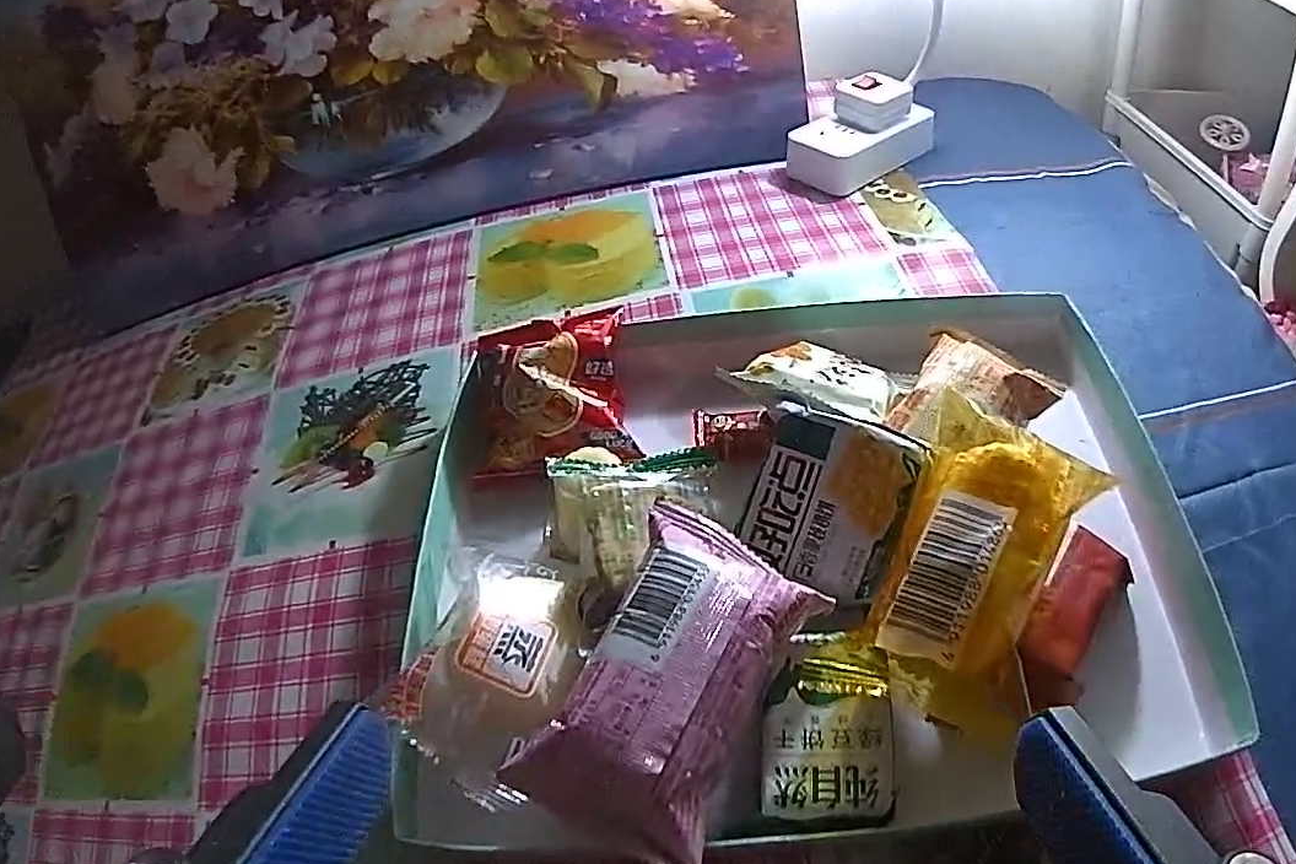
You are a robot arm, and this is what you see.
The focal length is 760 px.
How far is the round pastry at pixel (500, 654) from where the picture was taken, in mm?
222 millimetres
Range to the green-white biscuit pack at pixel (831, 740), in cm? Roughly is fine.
22 centimetres
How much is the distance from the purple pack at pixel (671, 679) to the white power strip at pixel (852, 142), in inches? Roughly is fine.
15 inches
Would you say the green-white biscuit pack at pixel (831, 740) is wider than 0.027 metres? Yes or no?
Yes
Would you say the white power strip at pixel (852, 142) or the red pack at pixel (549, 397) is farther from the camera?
The white power strip
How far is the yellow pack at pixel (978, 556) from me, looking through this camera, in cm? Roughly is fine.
20 centimetres
